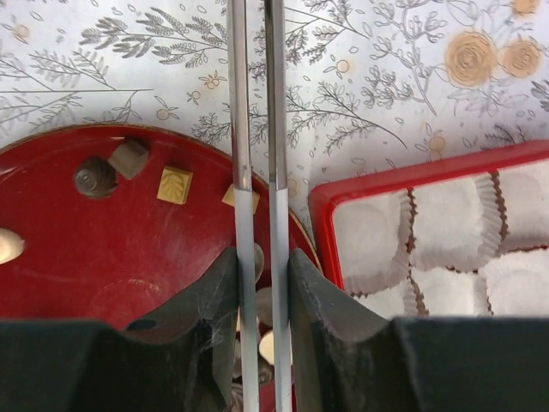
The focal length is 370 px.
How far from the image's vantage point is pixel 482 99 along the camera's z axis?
0.29m

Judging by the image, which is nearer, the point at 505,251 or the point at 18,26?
the point at 18,26

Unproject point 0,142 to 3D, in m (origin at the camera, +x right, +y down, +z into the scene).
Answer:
(-0.196, -0.046, 0.258)

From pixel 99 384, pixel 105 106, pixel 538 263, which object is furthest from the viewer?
pixel 538 263

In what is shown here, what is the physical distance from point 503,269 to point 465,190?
0.266 ft

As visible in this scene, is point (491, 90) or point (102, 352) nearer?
point (102, 352)

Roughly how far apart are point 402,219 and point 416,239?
0.02m

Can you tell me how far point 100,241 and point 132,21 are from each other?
0.519 ft

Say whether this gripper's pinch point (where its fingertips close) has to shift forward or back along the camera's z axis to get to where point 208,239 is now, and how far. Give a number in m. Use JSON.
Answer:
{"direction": "forward", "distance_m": 0.131}

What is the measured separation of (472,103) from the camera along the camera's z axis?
286 millimetres

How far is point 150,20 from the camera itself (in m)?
0.26

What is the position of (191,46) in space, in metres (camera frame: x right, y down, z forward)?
(-0.058, -0.112, 0.260)

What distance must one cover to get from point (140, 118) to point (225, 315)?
0.22 meters

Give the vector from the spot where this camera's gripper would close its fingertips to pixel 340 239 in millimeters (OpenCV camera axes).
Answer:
(55, 6, 139)

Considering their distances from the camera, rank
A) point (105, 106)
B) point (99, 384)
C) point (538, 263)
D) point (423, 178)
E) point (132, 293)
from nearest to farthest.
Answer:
1. point (99, 384)
2. point (423, 178)
3. point (105, 106)
4. point (132, 293)
5. point (538, 263)

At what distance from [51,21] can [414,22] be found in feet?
0.84

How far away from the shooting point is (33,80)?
254 mm

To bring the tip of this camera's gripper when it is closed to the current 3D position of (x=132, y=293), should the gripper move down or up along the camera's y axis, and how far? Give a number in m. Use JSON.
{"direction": "down", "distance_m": 0.047}

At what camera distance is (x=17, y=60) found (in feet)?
0.82

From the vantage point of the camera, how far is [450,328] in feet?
0.11

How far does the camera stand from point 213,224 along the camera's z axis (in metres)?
0.28

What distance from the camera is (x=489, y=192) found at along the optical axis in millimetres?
274

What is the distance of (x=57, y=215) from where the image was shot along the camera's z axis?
0.878 feet

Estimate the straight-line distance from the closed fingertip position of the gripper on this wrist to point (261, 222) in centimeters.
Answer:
13.0

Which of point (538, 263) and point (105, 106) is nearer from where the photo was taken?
point (105, 106)

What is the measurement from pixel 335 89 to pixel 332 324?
0.23 m

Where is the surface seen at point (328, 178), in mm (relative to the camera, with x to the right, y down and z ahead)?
(41, -21, 285)
